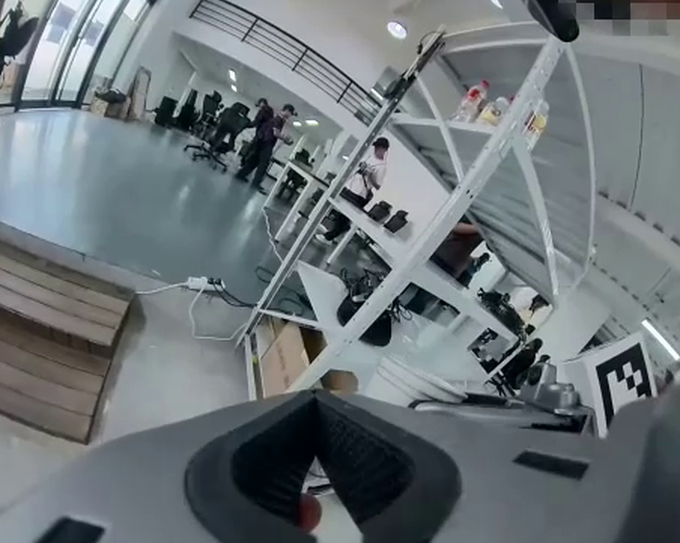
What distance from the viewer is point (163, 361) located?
2.778ft

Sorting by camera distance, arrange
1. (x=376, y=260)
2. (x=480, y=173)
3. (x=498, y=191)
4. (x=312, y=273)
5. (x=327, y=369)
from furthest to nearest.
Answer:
(x=376, y=260) > (x=312, y=273) > (x=498, y=191) > (x=327, y=369) > (x=480, y=173)

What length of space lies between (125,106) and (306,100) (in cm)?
425.0

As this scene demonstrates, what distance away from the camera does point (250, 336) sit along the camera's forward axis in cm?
122.8

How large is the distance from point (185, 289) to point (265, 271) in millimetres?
693

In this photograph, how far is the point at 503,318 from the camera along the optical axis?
1.547 meters

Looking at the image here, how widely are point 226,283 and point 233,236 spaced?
0.683m

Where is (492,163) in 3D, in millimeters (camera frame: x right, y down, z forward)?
(362, -253, 467)

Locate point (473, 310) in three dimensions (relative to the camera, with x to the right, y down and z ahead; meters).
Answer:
(0.530, 0.149, 0.845)

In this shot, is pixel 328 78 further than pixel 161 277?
Yes

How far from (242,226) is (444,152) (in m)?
1.786

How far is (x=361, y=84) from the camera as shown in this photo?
540.1 centimetres

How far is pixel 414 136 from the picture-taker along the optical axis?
0.903 m

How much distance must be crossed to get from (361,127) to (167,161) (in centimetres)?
553.9

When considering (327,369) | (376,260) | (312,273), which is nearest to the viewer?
(327,369)

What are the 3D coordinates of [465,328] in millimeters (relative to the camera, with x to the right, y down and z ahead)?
(1331, 585, 2240)

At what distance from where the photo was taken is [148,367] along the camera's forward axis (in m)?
0.771

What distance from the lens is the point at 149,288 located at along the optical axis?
2.833 feet

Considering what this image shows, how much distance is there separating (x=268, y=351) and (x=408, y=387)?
39.01 inches

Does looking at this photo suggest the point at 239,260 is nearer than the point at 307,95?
Yes

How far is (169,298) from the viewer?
938 millimetres

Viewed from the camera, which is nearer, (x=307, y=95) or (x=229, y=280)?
(x=229, y=280)

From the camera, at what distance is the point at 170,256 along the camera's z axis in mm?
1059
